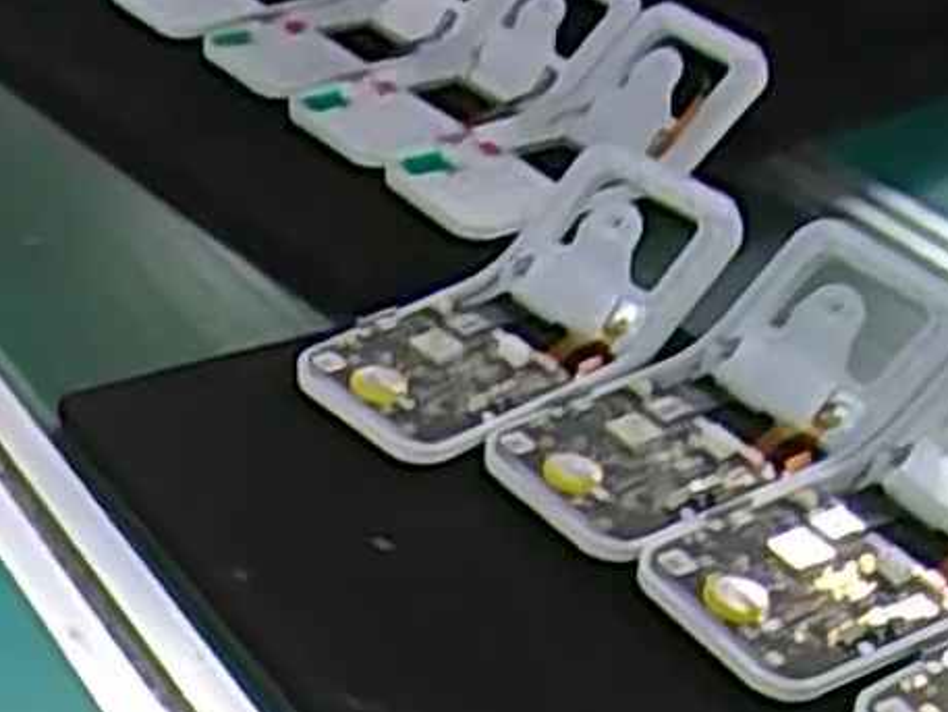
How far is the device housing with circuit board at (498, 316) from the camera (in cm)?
58.4
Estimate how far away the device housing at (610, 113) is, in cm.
72.8
